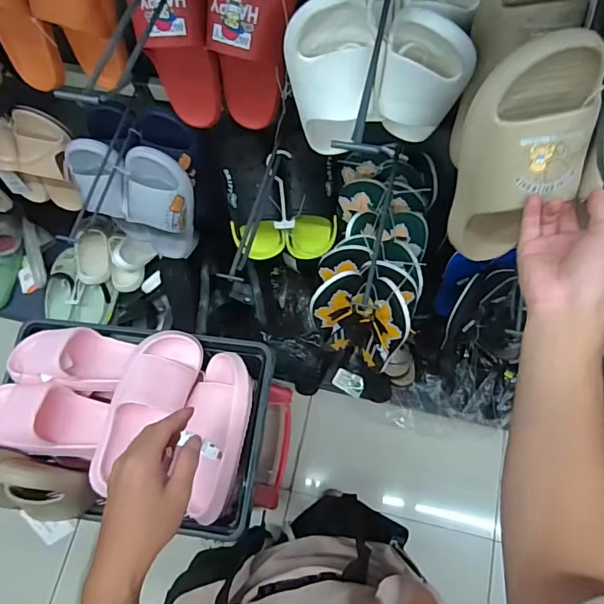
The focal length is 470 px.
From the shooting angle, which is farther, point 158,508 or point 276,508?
point 276,508

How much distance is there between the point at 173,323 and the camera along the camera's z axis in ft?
4.69

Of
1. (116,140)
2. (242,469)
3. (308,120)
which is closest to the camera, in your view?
(308,120)

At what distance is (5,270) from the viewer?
165.8 cm

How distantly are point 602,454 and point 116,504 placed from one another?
422 millimetres

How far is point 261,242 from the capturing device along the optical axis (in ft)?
3.37

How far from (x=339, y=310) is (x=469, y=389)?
2.239 ft

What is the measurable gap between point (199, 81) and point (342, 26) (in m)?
0.27

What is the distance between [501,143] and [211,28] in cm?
41.5

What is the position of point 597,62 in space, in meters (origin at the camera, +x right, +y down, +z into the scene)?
(0.253, -0.205, 0.397)

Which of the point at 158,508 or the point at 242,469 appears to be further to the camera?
the point at 242,469

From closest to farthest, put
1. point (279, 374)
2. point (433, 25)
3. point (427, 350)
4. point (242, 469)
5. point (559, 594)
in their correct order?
1. point (559, 594)
2. point (433, 25)
3. point (242, 469)
4. point (427, 350)
5. point (279, 374)

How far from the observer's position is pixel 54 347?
0.83 meters

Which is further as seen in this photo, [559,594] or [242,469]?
[242,469]

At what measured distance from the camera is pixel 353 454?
2.63 metres

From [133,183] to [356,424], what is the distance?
205.7cm

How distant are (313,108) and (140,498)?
1.640 feet

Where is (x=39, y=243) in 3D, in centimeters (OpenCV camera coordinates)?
(-91.7, -20.4, 166.5)

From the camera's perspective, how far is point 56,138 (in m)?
0.99

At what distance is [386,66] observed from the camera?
0.56 meters

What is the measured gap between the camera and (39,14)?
0.69 m

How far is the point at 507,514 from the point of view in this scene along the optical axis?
0.41 m

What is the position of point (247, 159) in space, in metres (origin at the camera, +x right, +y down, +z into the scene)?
(-0.102, -0.269, 0.894)
